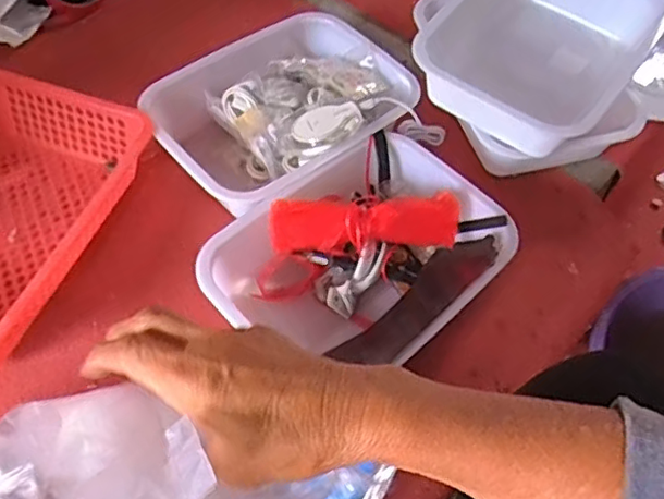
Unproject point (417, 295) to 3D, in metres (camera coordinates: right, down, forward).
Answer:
(0.092, 0.050, 0.703)

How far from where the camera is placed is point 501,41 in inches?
31.81

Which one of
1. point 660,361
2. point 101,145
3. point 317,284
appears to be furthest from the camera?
point 660,361

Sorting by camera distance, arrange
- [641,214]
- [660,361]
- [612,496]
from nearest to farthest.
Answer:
[612,496], [660,361], [641,214]

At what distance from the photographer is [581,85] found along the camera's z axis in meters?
0.789

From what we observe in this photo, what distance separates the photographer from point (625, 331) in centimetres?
91.0

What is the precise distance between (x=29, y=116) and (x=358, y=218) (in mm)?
415

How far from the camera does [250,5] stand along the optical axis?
0.990 metres

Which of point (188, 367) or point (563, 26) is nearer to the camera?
point (188, 367)

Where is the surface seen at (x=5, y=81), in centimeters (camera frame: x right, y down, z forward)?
(-37.5, -19.3, 75.1)

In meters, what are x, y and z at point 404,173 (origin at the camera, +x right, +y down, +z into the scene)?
(0.082, -0.086, 0.741)

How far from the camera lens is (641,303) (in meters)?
0.885

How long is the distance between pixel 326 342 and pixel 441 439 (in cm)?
39.1

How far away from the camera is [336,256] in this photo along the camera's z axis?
2.233ft

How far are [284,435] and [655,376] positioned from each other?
77.2 centimetres

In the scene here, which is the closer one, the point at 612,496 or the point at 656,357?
the point at 612,496

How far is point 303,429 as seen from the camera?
0.955 ft

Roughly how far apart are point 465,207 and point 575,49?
11.11 inches

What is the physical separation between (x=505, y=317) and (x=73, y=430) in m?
0.504

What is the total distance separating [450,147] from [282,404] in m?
0.575

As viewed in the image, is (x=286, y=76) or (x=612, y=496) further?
(x=286, y=76)

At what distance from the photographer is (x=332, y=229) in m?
0.650

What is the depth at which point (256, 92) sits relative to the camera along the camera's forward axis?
786 millimetres
